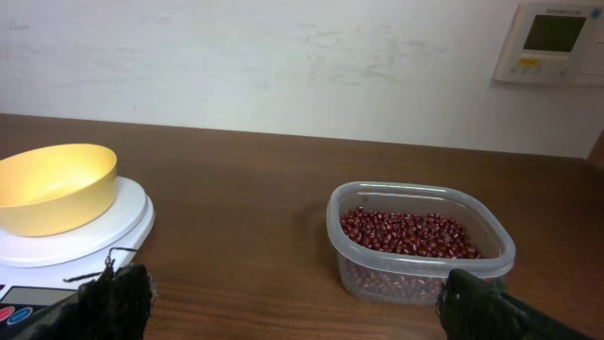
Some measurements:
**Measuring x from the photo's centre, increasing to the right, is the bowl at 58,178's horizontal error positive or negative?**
Negative.

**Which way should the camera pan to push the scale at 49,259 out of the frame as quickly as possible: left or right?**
Right.

